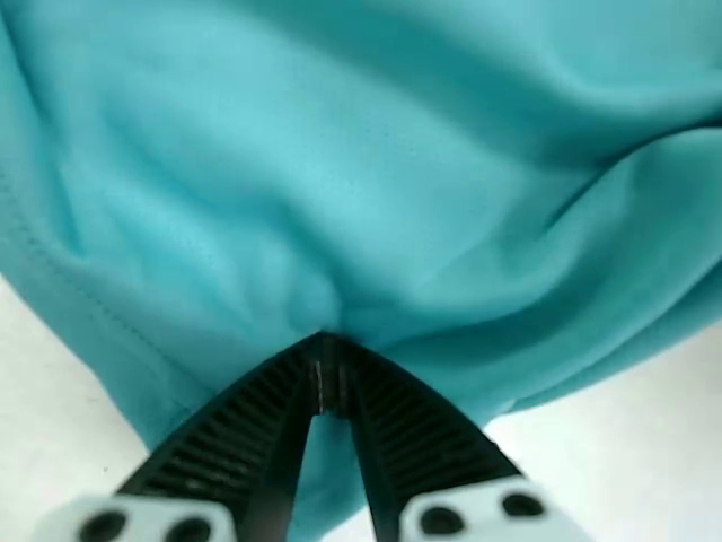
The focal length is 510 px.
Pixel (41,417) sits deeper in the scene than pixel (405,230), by three centimetres.
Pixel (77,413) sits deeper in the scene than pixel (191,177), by three centimetres.
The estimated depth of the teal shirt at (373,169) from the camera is eleven centimetres.
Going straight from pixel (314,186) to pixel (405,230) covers two centimetres.
